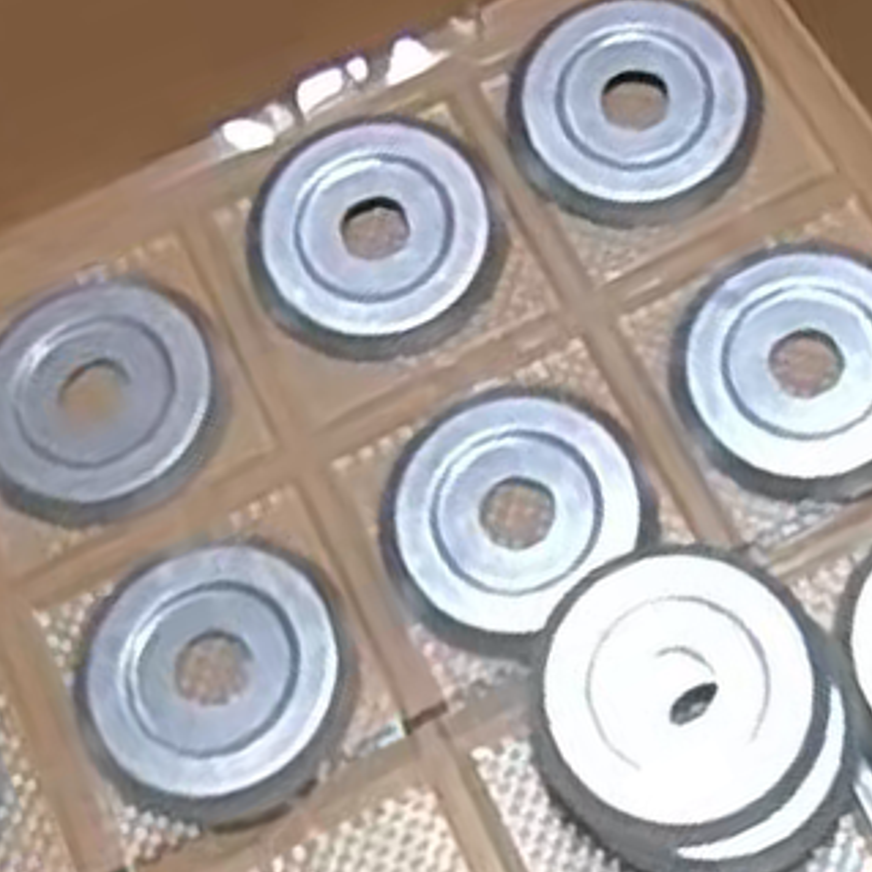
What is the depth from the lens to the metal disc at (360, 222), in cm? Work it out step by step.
Opposite edges: (247, 236), (502, 236)
Real size across the line of sight: about 8.3 cm
Apparent size = 502 - 247 = 255 px
Focal length: about 1920 px
Distance from the camera = focal length * real size / apparent size = 1920 * 8.3 / 255 = 62.5 cm
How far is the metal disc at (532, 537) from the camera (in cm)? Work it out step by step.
Opposite edges: (409, 600), (608, 419)
Real size across the line of sight: about 8.1 cm
Apparent size = sqrt((608 - 409)^2 + (600 - 419)^2) = 269 px
Distance from the camera = focal length * real size / apparent size = 1920 * 8.1 / 269 = 57.8 cm
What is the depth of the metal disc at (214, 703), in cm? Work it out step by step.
Opposite edges: (212, 544), (212, 829)
Real size across the line of sight: about 8.4 cm
Apparent size = 829 - 544 = 285 px
Distance from the camera = focal length * real size / apparent size = 1920 * 8.4 / 285 = 56.6 cm
